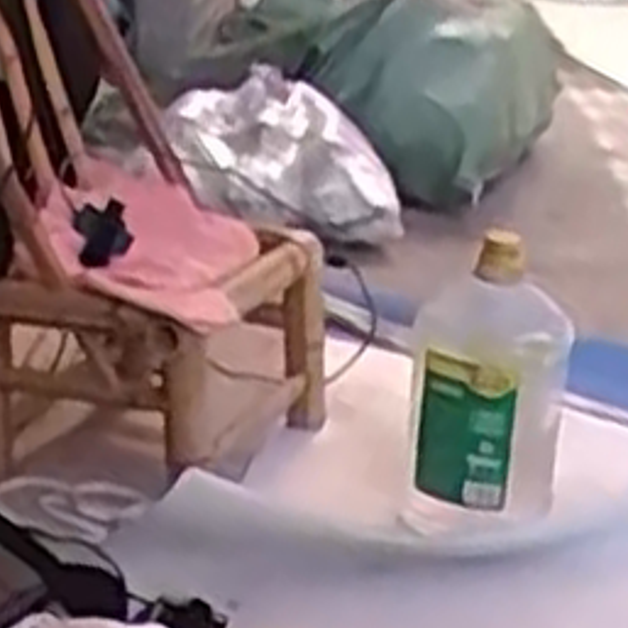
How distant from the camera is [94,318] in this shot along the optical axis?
5.756 feet

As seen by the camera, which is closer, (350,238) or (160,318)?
(160,318)

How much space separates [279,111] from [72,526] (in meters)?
1.31

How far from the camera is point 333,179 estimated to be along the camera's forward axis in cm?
279.0

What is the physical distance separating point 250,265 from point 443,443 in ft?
1.02

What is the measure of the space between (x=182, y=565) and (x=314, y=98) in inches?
55.89

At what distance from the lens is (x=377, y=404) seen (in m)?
2.21

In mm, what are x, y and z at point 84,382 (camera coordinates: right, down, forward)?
(-248, 75, 1784)

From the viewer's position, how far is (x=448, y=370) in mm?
1745

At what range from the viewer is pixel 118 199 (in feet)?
6.37

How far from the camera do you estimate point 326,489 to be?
2.02 meters

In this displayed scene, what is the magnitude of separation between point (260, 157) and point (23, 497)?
1.12 m

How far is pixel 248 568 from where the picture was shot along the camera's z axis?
1.71m

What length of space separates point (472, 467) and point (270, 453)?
0.38 meters

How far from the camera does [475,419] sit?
1.73 meters

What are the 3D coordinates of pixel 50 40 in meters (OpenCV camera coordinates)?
(-0.316, -0.326, 2.011)

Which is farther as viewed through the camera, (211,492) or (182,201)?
(182,201)

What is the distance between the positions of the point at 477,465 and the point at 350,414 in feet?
1.20

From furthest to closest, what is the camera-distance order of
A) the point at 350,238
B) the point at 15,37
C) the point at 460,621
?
1. the point at 350,238
2. the point at 15,37
3. the point at 460,621

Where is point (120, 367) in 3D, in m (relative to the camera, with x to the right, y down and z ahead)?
(-0.207, 0.058, 1.769)

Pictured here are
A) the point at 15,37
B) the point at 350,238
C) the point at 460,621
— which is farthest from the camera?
the point at 350,238

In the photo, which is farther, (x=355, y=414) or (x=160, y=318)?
(x=355, y=414)

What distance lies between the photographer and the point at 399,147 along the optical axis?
2962 millimetres
